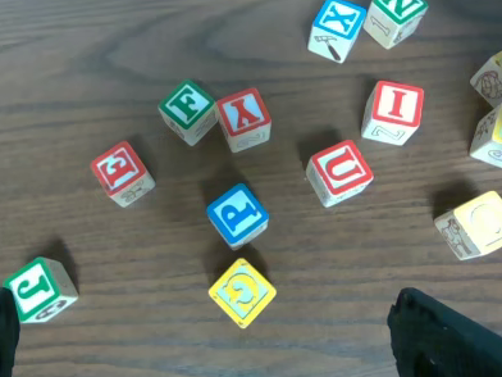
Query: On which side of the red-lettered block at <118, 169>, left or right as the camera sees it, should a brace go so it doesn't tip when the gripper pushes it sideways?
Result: left
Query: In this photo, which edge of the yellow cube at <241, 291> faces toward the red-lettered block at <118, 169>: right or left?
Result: left
